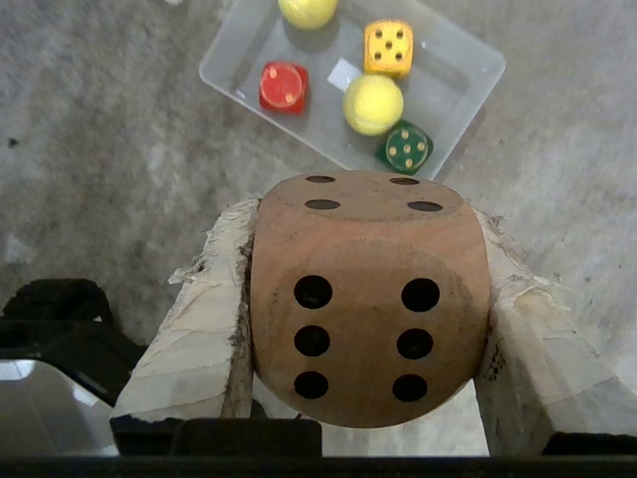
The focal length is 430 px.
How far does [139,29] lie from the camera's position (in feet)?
1.65

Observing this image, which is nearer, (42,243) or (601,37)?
(601,37)

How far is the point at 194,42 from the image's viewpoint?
0.50 m

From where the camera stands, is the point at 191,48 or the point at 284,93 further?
the point at 191,48

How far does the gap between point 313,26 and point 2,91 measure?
38.8 cm

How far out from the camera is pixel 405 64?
44.9cm

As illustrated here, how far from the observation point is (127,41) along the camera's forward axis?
50.5 cm

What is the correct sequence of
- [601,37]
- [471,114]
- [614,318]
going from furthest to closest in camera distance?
[614,318] → [601,37] → [471,114]

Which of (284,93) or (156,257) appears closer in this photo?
(284,93)

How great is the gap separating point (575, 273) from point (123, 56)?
1.999 ft

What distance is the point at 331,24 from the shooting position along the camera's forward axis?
0.49 meters

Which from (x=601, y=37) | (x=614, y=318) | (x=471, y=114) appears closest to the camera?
(x=471, y=114)

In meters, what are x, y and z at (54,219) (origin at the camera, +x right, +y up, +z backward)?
(-0.338, 0.025, -0.544)

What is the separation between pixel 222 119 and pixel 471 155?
0.986 feet

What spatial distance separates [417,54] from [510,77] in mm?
113

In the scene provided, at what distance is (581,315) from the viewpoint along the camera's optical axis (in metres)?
0.53

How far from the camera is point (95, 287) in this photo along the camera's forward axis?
20.61 inches

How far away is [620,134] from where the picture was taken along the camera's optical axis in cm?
49.7

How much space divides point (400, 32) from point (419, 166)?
0.454ft

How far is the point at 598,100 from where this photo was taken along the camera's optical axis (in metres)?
0.49

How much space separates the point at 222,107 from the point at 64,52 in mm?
201

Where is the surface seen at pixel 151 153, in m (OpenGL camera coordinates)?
(-0.205, 0.105, -0.525)

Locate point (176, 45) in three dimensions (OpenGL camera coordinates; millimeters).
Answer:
(-167, 228, -503)
